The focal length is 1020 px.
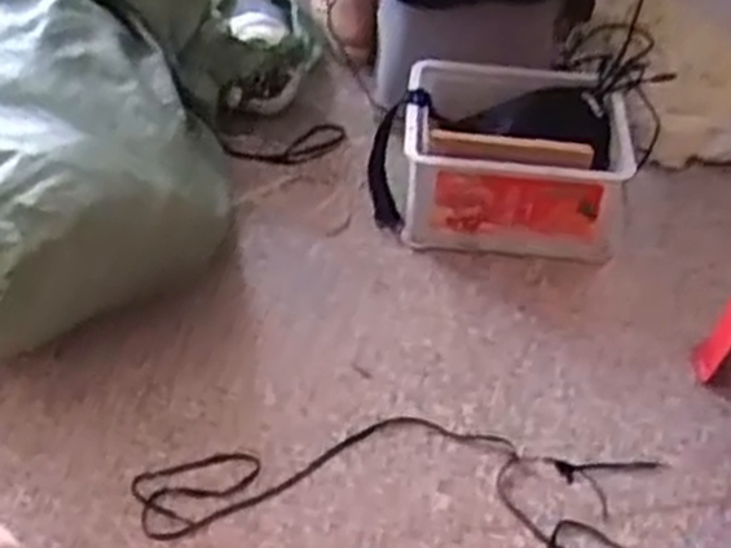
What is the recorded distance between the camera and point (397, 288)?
1.248 meters

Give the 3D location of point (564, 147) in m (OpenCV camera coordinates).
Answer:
(0.251, -0.159, 1.283)

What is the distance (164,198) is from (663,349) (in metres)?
0.618

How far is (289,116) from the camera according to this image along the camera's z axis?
4.979 ft

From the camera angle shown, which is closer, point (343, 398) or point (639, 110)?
point (343, 398)

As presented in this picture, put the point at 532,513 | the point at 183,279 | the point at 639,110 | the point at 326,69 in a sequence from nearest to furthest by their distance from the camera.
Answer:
the point at 532,513
the point at 183,279
the point at 639,110
the point at 326,69

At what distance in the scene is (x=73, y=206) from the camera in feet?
3.374

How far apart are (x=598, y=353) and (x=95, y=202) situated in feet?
1.995

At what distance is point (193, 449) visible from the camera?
111.8 centimetres

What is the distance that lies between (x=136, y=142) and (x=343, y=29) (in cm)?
58.3

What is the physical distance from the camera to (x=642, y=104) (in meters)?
1.465

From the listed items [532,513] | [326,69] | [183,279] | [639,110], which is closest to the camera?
[532,513]

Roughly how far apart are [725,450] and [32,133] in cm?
83.9

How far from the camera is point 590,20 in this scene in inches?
66.47

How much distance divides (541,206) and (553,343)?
0.608ft

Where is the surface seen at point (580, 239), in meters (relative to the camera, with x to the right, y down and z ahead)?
(0.278, -0.044, 1.321)

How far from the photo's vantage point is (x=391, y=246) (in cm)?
136.3

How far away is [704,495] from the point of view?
3.617 ft

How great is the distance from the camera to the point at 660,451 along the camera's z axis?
3.756ft

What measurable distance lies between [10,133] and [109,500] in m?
0.397

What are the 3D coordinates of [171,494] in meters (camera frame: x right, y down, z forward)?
(-0.199, 0.227, 1.059)

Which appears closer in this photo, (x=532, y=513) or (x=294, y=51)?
(x=532, y=513)

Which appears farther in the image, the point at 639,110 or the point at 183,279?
the point at 639,110
